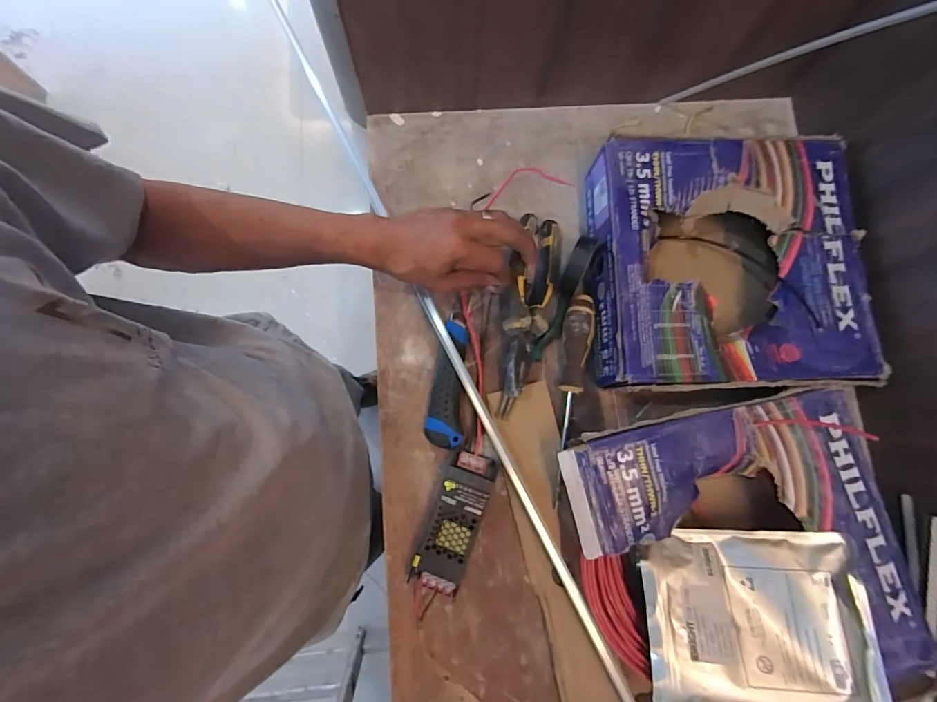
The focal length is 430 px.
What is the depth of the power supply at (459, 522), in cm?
44.4
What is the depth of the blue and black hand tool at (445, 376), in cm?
46.9
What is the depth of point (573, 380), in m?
0.45
